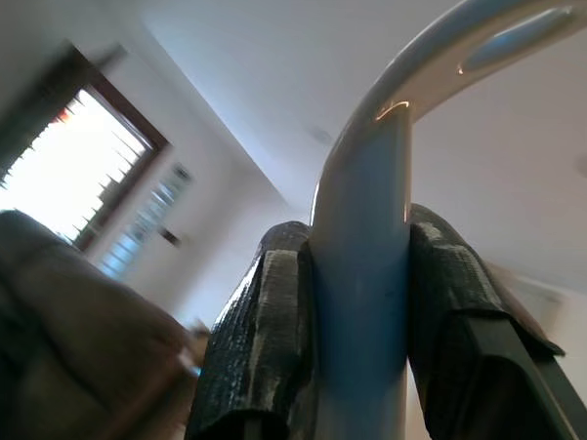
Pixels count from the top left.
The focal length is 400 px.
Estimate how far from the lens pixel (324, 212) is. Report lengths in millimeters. 78 mm
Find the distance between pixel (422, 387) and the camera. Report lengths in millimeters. 69 mm
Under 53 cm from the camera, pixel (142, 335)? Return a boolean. false
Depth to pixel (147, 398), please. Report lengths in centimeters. 80.0 cm
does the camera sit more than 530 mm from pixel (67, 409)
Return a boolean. true
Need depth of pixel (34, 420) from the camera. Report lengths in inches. 30.0 in
